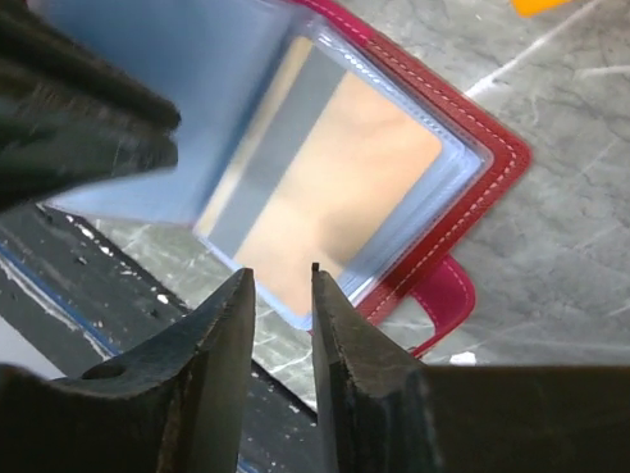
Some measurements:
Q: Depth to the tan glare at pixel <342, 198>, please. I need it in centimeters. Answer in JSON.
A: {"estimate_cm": 16}
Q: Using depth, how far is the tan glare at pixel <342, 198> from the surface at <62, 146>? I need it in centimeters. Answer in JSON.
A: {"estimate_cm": 8}
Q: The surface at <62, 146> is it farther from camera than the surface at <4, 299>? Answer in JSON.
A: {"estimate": false}
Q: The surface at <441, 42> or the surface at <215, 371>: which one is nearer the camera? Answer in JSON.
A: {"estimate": "surface at <215, 371>"}
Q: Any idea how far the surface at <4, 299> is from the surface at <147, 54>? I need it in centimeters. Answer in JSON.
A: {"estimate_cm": 23}
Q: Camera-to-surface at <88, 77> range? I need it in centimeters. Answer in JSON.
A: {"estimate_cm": 12}
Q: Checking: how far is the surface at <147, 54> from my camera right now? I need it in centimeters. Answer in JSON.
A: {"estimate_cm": 14}
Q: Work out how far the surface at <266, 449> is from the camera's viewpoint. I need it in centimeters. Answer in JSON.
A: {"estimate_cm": 25}
